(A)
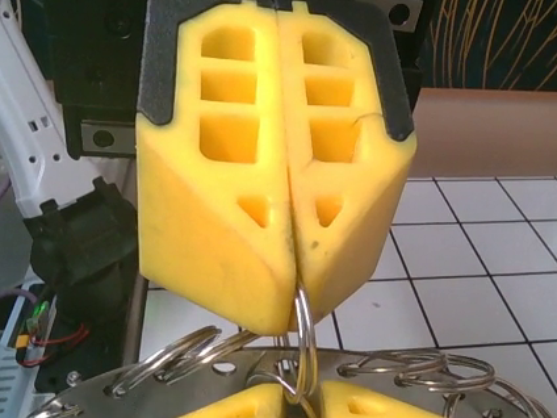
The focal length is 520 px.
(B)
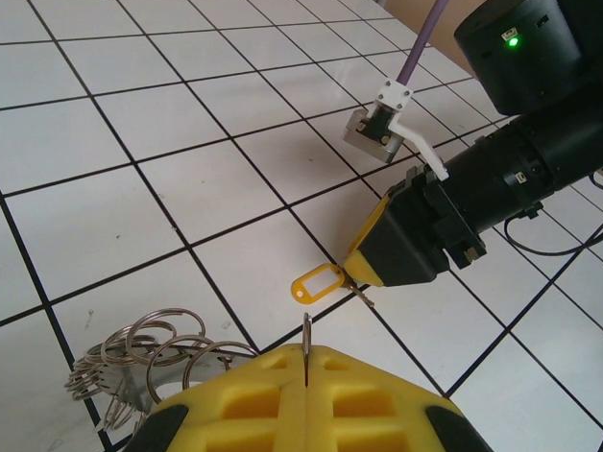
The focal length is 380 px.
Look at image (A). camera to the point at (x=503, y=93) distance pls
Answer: 78.3 centimetres
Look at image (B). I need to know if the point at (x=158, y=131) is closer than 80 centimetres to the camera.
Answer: yes
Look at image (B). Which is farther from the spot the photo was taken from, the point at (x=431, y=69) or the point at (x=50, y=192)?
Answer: the point at (x=431, y=69)
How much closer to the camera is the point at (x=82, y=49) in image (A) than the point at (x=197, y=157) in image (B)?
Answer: 22.7 centimetres
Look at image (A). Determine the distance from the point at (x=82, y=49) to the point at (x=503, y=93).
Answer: 77.4 centimetres
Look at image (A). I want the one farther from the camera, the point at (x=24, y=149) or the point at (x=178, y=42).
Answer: the point at (x=24, y=149)
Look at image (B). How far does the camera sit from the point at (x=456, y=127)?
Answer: 53.4 centimetres
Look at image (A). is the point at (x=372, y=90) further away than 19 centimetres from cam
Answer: no
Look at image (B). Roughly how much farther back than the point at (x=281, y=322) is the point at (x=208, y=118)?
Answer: 11.9 centimetres
